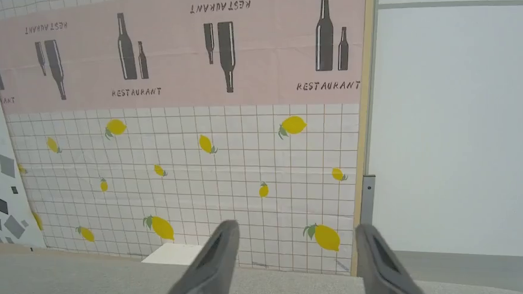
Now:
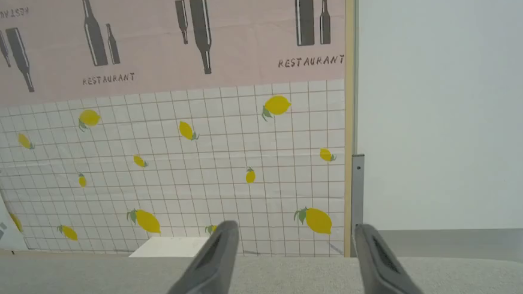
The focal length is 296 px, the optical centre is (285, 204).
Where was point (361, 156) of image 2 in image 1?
[372, 177]
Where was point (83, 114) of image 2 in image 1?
[110, 123]
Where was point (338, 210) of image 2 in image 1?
[347, 228]
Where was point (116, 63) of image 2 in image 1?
[145, 78]
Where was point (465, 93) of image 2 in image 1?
[478, 122]
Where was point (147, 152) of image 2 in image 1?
[167, 162]
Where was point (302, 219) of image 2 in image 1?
[311, 235]
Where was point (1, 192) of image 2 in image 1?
[26, 191]
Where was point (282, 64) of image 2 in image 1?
[300, 87]
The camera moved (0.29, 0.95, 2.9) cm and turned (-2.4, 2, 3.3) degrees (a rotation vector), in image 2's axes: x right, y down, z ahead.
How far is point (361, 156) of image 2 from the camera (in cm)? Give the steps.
In image 1: (372, 177)
Lens distortion: small
With the camera's turn undone = (372, 177) rotated by (2.4, -2, -3.3) degrees = (359, 160)
Disparity in y = 160 − 156 = 4 px, too small to triangulate
Estimated depth ≈ 100.0 cm
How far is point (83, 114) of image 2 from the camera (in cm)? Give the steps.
In image 1: (110, 123)
Lens distortion: small
With the camera's turn undone = (110, 123) rotated by (2.4, -2, -3.3) degrees = (89, 118)
Disparity in x = 89 − 83 = 6 px, too small to triangulate
Estimated depth ≈ 92.9 cm
